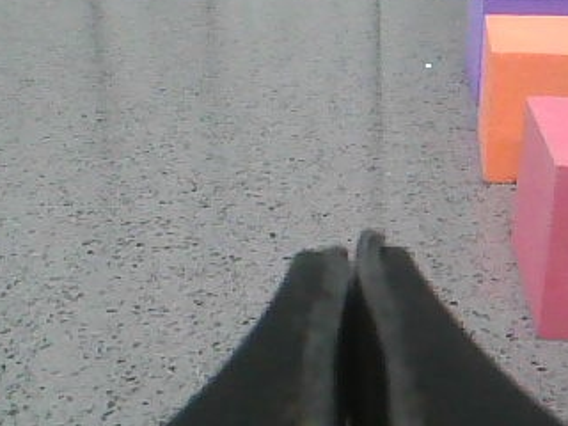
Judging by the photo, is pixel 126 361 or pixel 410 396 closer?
pixel 410 396

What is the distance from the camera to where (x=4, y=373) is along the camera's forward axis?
0.913 feet

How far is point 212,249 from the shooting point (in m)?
0.339

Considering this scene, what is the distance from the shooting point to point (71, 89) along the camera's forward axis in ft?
1.661

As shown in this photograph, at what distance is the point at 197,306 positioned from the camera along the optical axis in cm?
30.4

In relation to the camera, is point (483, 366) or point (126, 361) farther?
point (126, 361)

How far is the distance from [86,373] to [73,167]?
15.3 cm

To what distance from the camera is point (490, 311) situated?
0.951ft

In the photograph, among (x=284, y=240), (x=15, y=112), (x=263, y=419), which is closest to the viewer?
(x=263, y=419)

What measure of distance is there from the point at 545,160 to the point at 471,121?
7.15 inches

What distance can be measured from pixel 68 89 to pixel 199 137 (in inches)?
4.41

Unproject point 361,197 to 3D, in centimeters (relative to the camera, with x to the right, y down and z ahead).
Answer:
(3.3, -0.6, 37.2)

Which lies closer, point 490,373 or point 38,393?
point 490,373

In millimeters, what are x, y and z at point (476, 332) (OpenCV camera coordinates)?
(61, 38, 279)

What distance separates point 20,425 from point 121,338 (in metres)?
0.044

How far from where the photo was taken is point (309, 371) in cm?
8.7

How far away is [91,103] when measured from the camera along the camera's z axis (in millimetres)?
485

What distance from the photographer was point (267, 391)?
83 millimetres

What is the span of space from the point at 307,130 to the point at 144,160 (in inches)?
3.31

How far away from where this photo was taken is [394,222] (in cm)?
35.2

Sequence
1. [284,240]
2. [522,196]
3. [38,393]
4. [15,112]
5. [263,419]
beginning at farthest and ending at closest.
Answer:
[15,112]
[284,240]
[522,196]
[38,393]
[263,419]

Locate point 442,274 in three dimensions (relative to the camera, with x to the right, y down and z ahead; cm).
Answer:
(5.7, 2.2, 31.3)

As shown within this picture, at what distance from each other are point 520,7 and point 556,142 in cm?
19.3
